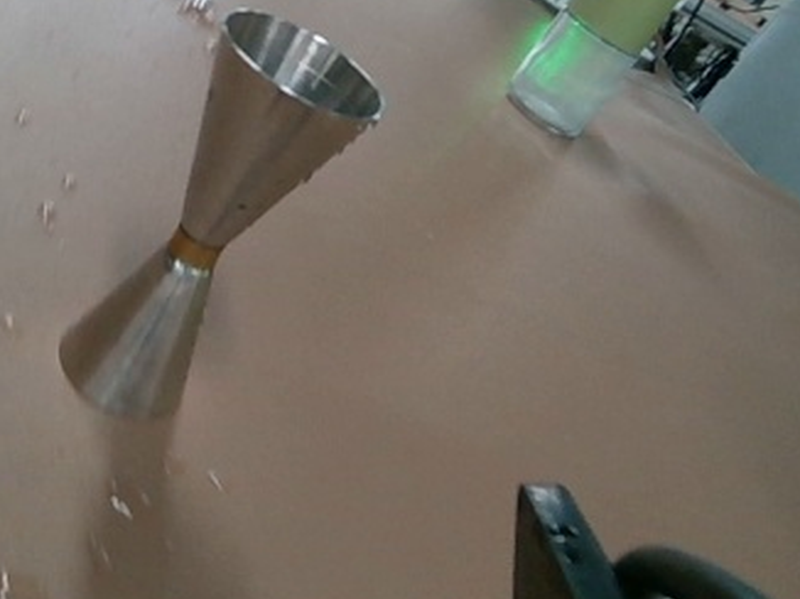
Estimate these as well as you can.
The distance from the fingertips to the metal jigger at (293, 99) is 105 mm.
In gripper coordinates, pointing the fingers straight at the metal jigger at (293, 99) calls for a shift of 9 mm to the right and 73 mm up.
